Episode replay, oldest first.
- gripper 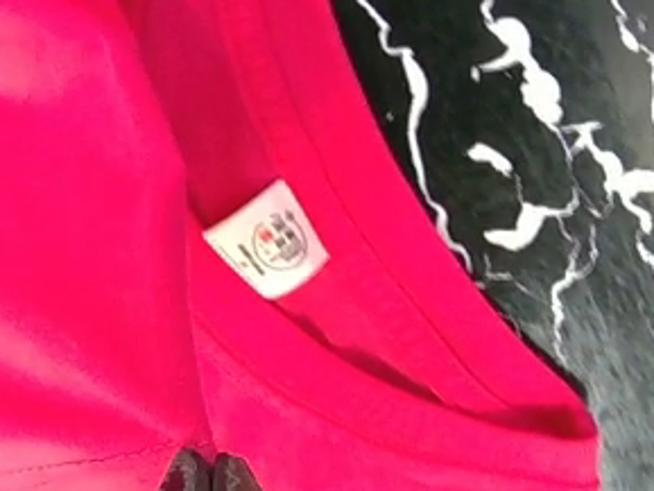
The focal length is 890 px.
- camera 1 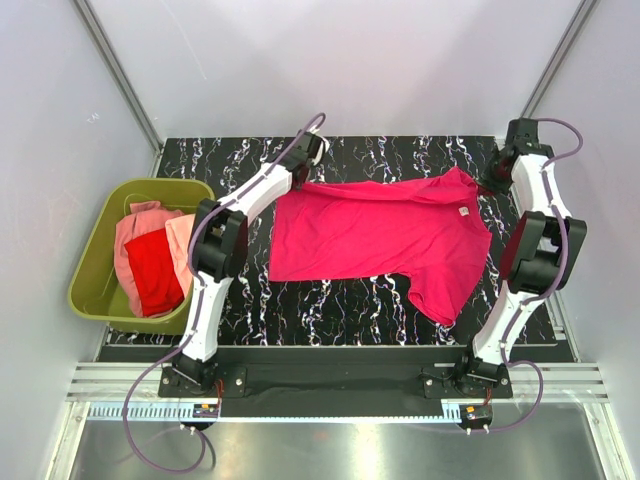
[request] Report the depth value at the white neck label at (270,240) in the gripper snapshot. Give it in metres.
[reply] 0.244 m
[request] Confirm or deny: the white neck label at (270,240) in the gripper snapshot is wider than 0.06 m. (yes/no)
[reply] no
